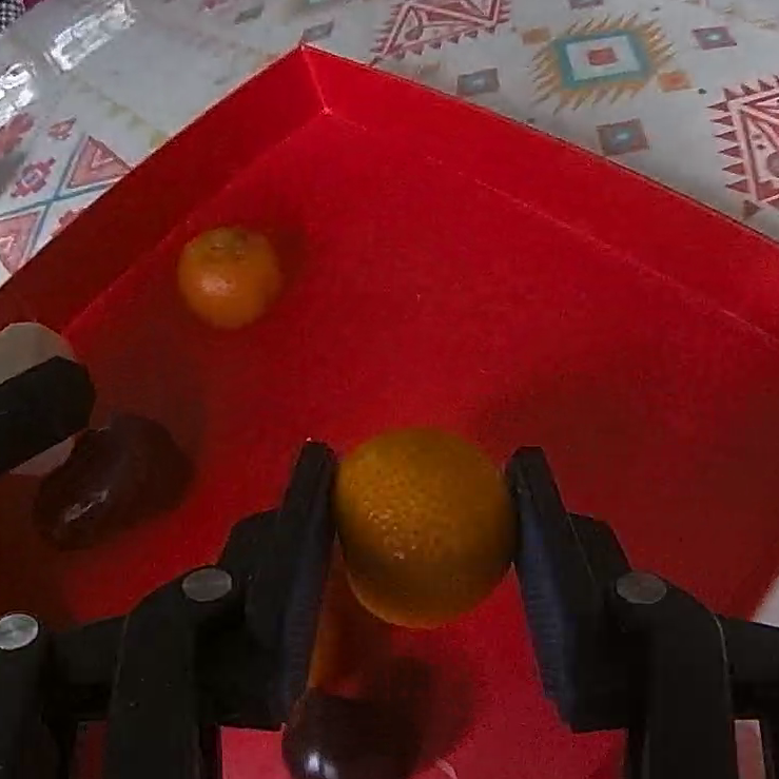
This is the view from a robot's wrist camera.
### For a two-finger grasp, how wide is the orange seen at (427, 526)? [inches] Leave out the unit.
1.1

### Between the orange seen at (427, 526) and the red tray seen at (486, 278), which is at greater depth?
red tray

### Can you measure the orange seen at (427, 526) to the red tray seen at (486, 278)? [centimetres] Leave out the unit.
11.0

